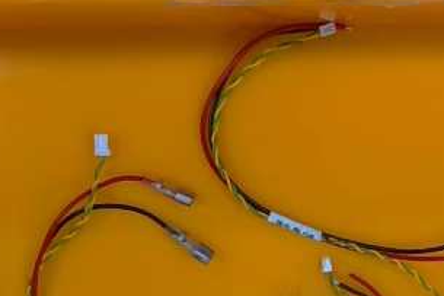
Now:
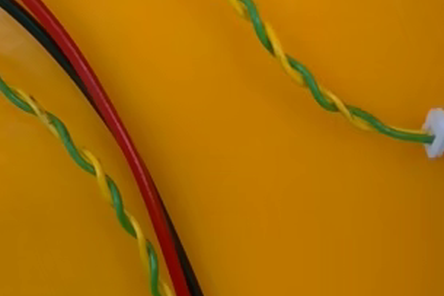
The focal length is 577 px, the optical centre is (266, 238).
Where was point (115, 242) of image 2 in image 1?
out of view
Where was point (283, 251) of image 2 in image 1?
out of view
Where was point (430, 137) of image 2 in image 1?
out of view
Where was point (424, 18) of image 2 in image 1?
out of view
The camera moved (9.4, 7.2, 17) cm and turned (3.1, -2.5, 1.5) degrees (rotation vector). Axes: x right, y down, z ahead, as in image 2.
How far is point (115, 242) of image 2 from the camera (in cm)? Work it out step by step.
Same point in image 1: out of view, so can't triangulate
Estimated depth ≈ 8.6 cm
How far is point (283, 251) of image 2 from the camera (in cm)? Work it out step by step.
Same point in image 1: out of view, so can't triangulate
Estimated depth ≈ 8.7 cm
